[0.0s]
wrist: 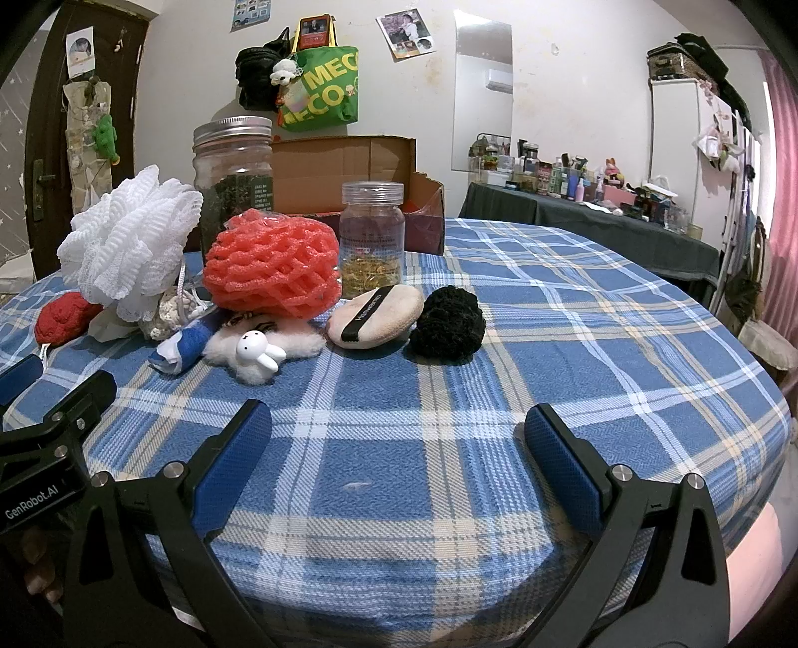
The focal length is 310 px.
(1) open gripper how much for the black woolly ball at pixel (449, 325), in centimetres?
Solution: About 3.2 cm
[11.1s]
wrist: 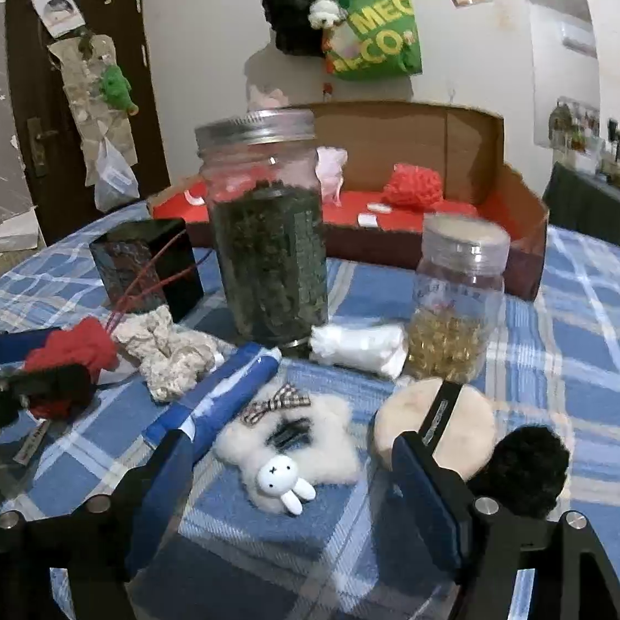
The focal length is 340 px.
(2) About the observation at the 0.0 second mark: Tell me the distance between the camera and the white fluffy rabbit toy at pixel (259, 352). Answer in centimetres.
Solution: About 12.5 cm
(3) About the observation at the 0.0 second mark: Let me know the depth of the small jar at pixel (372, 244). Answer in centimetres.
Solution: About 19.0 cm
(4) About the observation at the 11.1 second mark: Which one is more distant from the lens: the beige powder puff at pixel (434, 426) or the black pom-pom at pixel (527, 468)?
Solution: The beige powder puff
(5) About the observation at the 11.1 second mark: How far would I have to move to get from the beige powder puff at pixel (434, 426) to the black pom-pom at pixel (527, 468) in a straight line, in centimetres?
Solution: About 4.4 cm
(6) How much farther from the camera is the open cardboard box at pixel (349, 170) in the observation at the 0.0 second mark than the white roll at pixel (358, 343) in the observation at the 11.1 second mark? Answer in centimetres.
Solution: 32.7 cm
